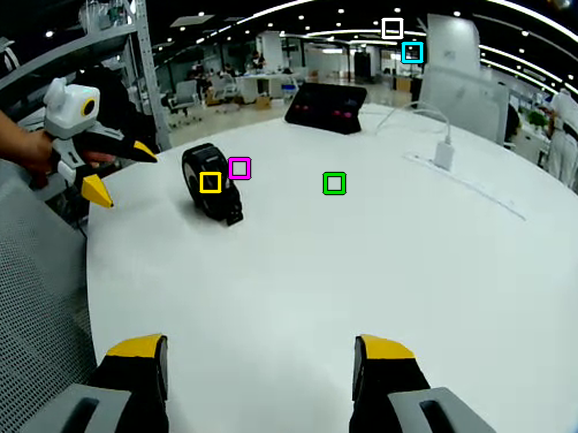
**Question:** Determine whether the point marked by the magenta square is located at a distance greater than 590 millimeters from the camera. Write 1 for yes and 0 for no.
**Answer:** 0

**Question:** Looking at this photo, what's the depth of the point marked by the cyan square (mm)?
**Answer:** 3875

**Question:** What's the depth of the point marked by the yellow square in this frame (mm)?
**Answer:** 276

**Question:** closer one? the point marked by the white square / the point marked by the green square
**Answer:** point marked by the green square

